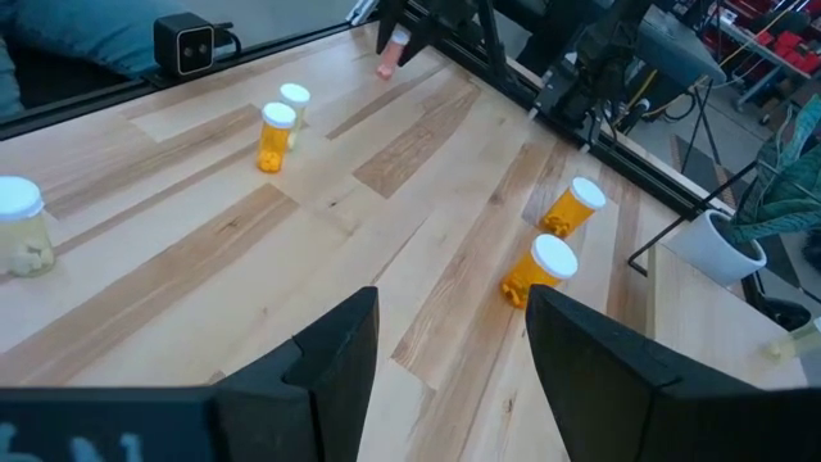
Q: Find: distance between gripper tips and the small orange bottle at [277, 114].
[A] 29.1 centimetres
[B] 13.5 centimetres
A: [A] 29.1 centimetres
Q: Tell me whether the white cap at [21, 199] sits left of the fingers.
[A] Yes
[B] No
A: [A] Yes
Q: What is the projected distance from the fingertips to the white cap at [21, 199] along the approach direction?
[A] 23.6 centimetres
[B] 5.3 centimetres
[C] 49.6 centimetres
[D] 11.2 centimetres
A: [D] 11.2 centimetres
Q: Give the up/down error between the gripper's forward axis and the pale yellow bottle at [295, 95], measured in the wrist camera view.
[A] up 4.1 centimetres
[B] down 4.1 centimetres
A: [A] up 4.1 centimetres
